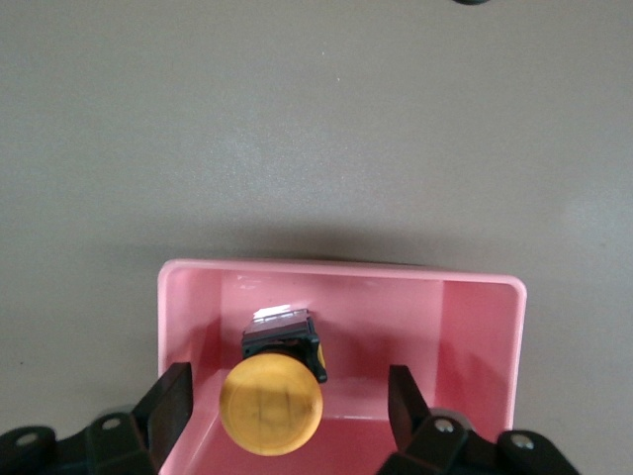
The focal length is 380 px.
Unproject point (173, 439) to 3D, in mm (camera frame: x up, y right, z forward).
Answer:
(-71, -51, 133)

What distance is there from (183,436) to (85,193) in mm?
140

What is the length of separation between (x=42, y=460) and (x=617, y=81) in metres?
0.30

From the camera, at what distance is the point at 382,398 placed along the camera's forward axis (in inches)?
8.78

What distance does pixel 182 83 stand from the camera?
20.8cm

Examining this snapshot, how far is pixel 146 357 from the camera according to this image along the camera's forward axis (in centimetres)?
21.9

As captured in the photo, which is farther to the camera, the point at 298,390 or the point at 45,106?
the point at 45,106

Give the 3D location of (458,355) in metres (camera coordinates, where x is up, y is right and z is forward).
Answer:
(-0.061, 0.072, 0.198)

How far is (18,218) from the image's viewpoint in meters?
0.21

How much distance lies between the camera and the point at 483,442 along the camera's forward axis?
10.8cm

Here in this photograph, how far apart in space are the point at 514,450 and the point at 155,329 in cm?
18.8

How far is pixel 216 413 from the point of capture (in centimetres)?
21.3

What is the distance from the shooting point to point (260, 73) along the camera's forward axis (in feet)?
0.69

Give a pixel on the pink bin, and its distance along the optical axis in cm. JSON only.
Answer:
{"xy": [475, 328], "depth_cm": 18.3}

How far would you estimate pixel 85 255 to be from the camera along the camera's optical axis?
0.21 m

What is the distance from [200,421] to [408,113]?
19.5 cm

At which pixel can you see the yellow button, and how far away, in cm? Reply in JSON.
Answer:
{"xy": [272, 404], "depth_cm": 13.8}

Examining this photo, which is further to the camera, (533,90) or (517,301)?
(533,90)

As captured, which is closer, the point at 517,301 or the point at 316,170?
the point at 517,301
